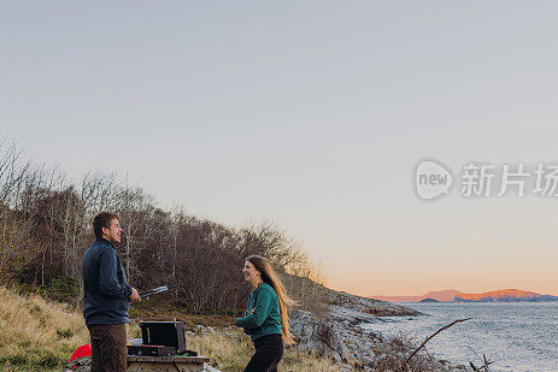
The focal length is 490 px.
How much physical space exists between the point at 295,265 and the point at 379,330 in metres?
8.35

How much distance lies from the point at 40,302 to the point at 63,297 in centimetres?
778

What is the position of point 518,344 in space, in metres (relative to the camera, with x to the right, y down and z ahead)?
(15.14, 10.30, 34.98)

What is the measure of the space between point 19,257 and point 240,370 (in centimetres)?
1574

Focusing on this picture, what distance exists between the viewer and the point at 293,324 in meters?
22.3

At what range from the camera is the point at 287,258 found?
44.7 metres

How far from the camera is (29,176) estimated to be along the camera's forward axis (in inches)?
1390

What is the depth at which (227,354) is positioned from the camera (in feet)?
42.9

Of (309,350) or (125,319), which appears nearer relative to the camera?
(125,319)

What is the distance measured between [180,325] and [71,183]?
120ft

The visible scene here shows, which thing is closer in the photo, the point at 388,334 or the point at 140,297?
the point at 140,297

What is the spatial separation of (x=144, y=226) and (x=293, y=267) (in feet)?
44.3

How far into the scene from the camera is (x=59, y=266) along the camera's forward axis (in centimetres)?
2920

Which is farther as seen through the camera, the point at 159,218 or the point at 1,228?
the point at 159,218

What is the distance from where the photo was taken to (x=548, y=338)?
3941cm

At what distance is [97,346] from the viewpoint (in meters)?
4.77

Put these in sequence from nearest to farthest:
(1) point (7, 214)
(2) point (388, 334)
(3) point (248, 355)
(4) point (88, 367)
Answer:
(4) point (88, 367), (3) point (248, 355), (1) point (7, 214), (2) point (388, 334)

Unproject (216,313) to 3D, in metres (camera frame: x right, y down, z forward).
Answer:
(-4.42, 8.82, 33.84)

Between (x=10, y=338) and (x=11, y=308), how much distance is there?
8.43 feet

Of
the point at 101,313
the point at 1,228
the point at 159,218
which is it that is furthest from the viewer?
the point at 159,218

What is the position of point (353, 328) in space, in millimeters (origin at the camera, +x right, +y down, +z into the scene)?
(5110, 10226, 36887)

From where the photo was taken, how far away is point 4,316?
12.2 meters

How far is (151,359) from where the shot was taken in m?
5.40
